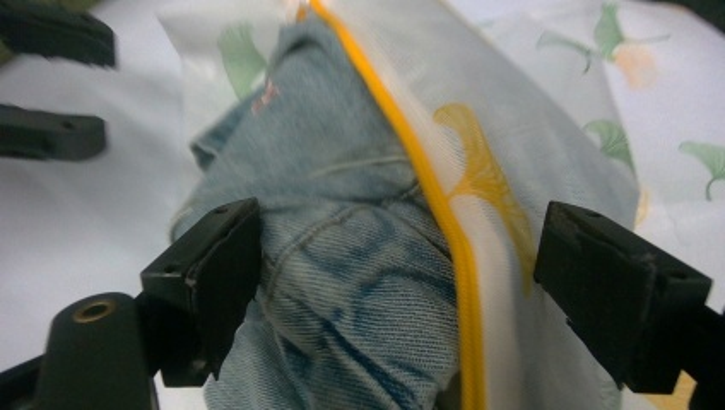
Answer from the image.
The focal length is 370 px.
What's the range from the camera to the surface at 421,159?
10.4 centimetres.
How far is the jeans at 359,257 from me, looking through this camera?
9.2 centimetres.
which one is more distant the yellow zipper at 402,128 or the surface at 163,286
The yellow zipper at 402,128.
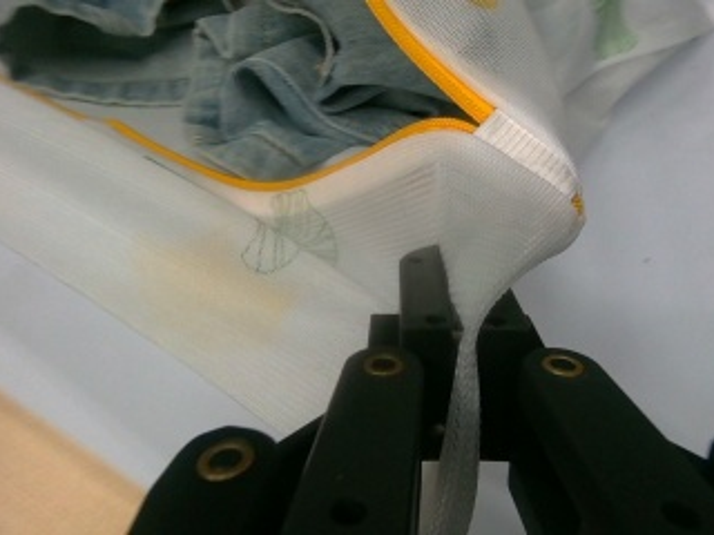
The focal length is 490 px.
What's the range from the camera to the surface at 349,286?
17.9 centimetres.
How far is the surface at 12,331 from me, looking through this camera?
20.7 centimetres.
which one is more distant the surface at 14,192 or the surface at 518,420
The surface at 14,192.
